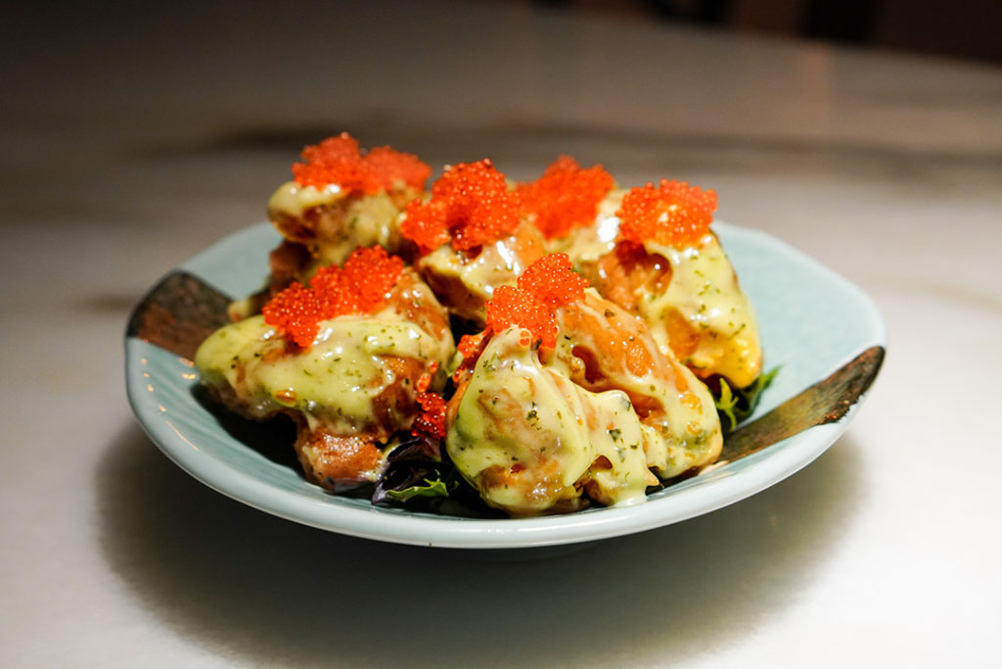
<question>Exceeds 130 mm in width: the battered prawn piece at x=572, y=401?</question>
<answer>Nope</answer>
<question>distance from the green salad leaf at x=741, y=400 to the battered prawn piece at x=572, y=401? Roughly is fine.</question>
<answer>78 mm</answer>
